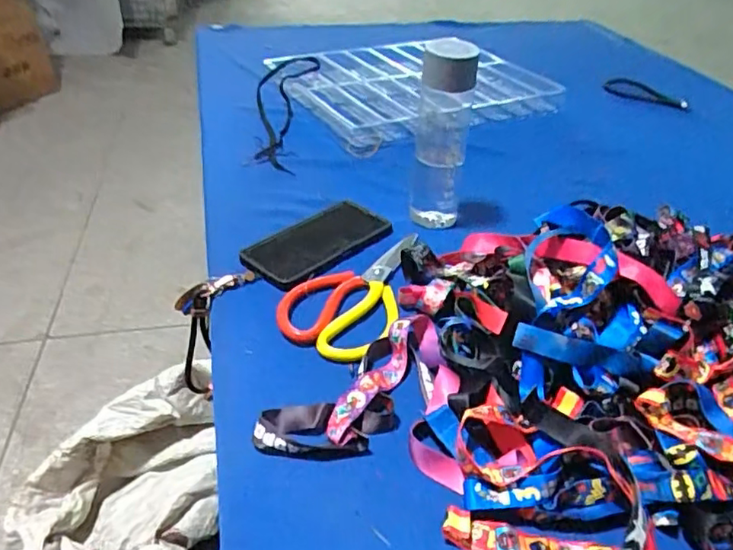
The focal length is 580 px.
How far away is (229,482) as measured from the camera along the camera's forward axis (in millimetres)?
412

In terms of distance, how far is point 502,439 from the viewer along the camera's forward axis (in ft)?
1.392

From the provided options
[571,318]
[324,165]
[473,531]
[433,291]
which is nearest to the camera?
[473,531]

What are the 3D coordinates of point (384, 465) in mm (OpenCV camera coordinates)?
(13, 138, 422)

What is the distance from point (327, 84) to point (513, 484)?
79.9 centimetres

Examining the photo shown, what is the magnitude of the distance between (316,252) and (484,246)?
178mm

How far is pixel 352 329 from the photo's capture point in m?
0.549

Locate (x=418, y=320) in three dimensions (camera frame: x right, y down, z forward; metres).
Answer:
(0.046, 0.040, 0.518)

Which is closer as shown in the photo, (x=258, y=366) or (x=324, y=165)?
(x=258, y=366)

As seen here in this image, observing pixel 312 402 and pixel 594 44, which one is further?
pixel 594 44

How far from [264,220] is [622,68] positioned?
0.872m

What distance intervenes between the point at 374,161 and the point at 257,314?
37.2 cm

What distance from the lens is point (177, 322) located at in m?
1.638

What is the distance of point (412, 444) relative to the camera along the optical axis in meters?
0.430

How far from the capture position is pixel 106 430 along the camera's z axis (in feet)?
2.902

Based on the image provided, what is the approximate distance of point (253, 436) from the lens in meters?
0.432

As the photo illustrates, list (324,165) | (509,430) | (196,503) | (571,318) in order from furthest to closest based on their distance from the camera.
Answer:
(196,503) → (324,165) → (571,318) → (509,430)

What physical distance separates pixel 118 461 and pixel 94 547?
12.9 centimetres

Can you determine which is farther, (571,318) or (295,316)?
(295,316)

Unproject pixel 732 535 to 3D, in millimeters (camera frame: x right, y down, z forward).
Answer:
(226, 161, 354)

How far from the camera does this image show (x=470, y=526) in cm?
38.1

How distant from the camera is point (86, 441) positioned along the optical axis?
88.1 centimetres

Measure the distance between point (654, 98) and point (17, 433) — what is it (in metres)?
1.491
